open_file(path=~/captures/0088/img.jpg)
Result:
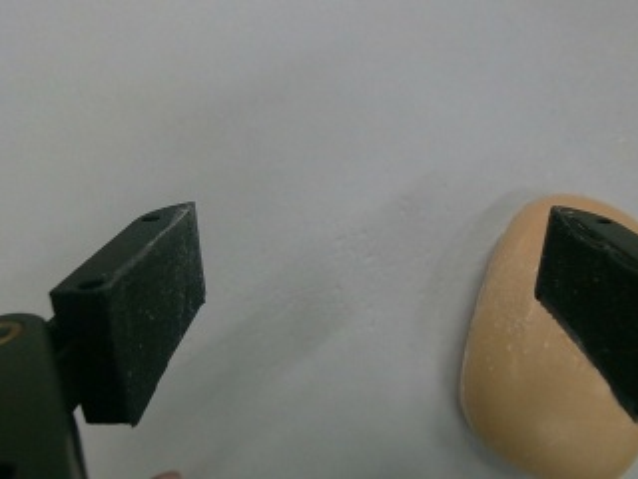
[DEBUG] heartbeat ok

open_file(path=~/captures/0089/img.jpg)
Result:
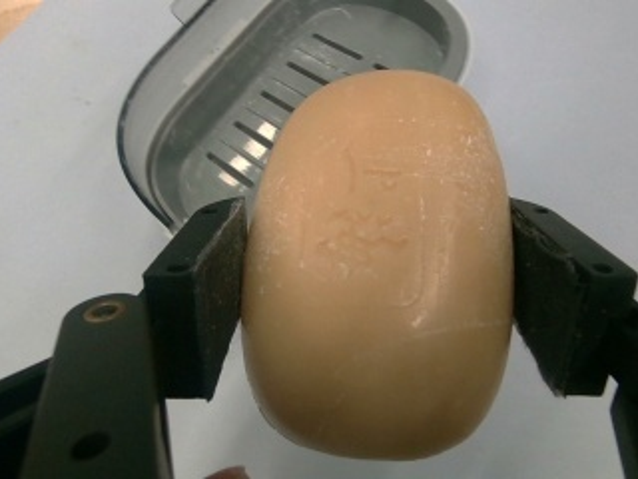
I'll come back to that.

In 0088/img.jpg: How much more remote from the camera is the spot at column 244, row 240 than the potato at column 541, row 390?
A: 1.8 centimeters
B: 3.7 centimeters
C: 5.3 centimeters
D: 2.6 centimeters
B
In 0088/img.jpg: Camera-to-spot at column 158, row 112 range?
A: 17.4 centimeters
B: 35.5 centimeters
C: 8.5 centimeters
A
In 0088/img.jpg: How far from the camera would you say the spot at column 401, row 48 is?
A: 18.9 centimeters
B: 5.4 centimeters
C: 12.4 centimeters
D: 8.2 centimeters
A
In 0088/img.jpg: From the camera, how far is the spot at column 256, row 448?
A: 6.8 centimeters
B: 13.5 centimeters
B
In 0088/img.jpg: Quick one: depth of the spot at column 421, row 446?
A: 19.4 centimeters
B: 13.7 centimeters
B
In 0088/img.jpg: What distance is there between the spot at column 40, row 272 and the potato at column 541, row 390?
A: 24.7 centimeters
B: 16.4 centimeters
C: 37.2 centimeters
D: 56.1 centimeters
B
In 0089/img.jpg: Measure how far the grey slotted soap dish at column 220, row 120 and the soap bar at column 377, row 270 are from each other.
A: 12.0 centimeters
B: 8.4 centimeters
A
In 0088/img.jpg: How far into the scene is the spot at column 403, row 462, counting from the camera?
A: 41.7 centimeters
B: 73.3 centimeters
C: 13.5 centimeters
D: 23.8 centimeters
C
